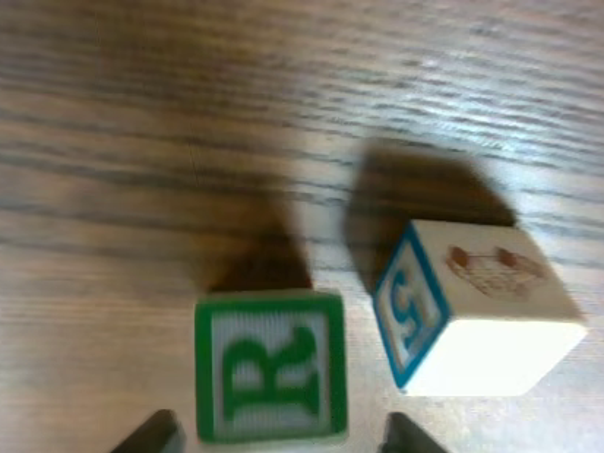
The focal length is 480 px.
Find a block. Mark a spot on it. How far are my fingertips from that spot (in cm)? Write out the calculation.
Where the fingertips would meet: at (277, 435), depth ≈ 9.5 cm
Block: at (478, 316), depth ≈ 8.8 cm
Forward = object depth - fingertip depth = 8.8 - 9.5 = -0.7 cm
Right of the fingertips ≈ 3.8 cm
Down from the fingertips ≈ -2.5 cm
Straight-line distance = √(forward² + right² + down²) = √((-0.7)² + 3.8² + (-2.5)²) = 4.6 cm
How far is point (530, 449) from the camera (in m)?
0.217
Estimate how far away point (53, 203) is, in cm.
9.6
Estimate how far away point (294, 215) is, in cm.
10.5
